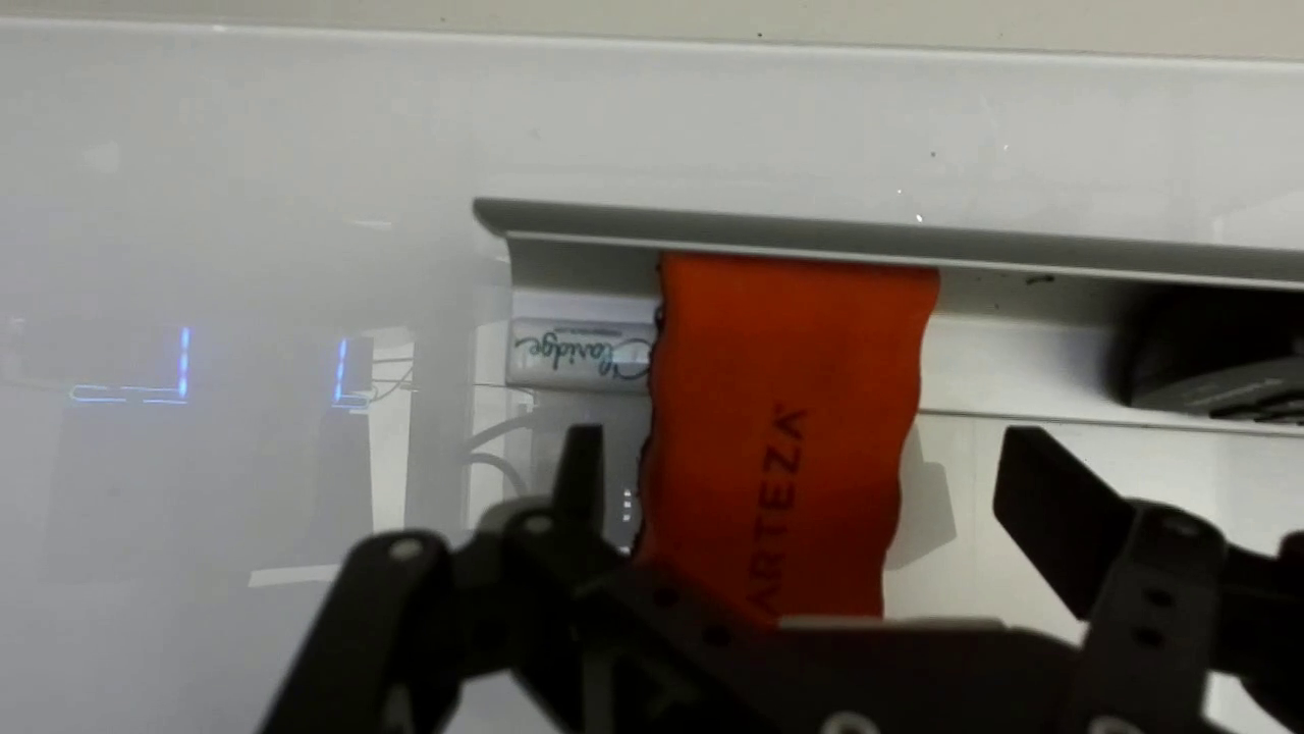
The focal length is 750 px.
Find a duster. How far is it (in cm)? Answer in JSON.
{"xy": [785, 347], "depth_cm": 15.4}
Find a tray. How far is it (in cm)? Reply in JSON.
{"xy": [712, 226], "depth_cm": 14.7}
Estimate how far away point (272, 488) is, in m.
0.211
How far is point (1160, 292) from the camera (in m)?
0.179
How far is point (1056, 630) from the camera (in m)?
0.209
